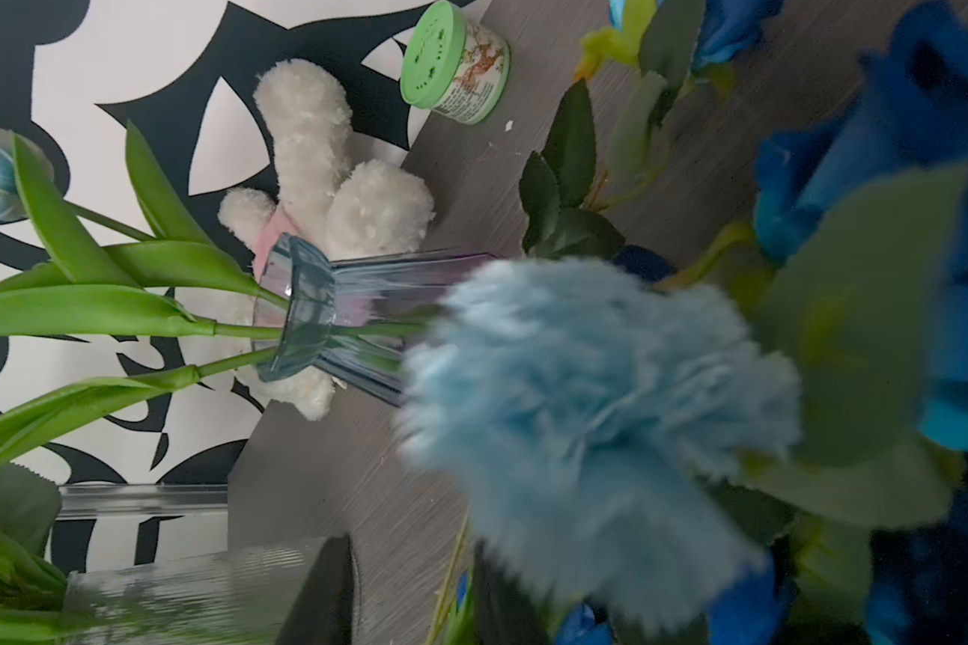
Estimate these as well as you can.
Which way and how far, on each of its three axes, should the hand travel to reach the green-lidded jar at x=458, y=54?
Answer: right by 0.5 in, up by 2.4 in and forward by 11.7 in
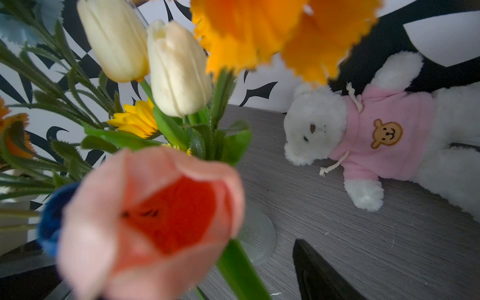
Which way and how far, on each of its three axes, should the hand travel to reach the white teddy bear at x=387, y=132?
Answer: right by 8.6 in, up by 0.2 in and forward by 6.3 in
